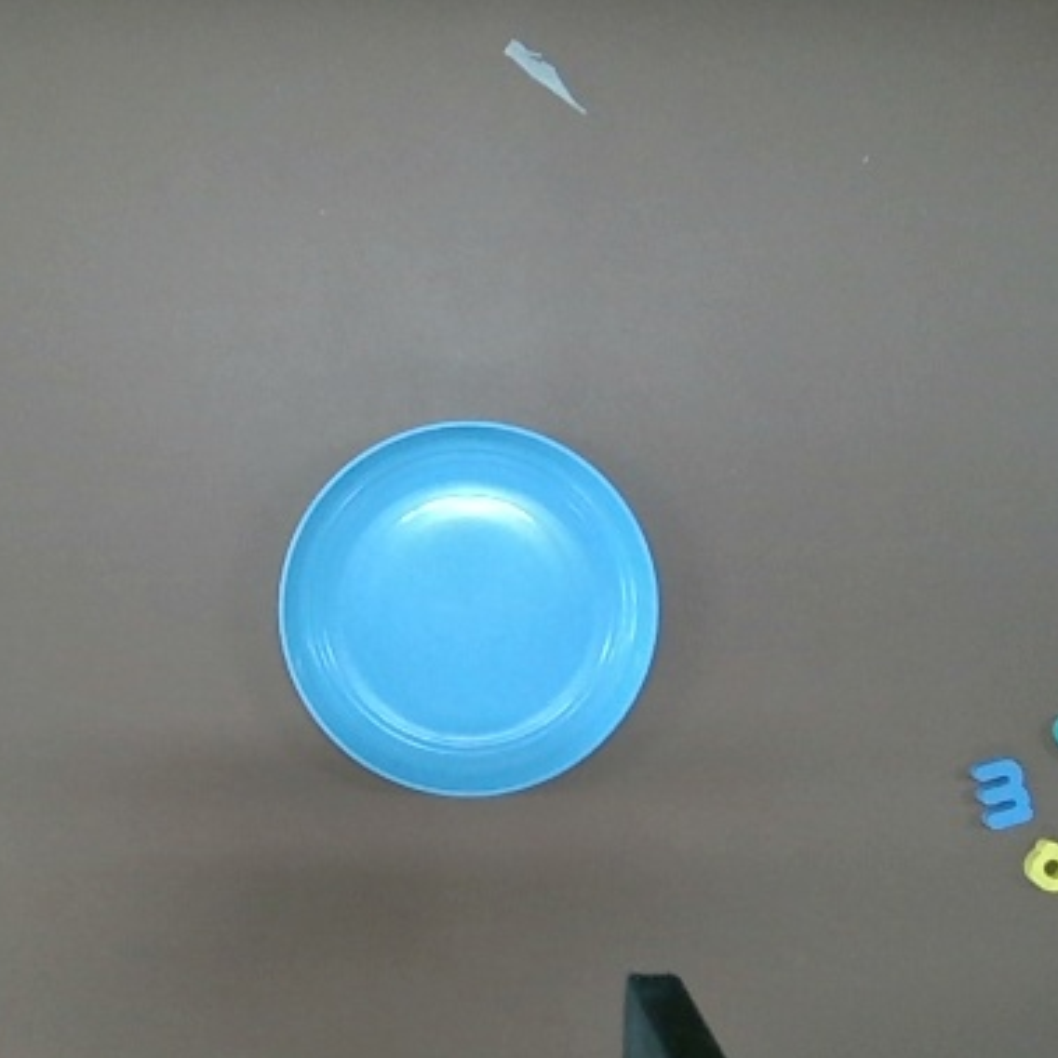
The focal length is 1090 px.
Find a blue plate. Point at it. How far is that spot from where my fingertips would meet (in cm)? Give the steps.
Where the fingertips would meet: pixel (309, 999), depth ≈ 16.4 cm
Blue plate: pixel (470, 593), depth ≈ 58.3 cm
Forward = object depth - fingertip depth = 58.3 - 16.4 = 41.9 cm
Right of the fingertips ≈ 6.0 cm
Down from the fingertips ≈ -6.1 cm
Straight-line distance = √(forward² + right² + down²) = √(41.9² + 6.0² + (-6.1)²) = 42.8 cm
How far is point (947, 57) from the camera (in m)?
0.558
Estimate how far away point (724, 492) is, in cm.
58.0
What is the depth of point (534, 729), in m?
0.582
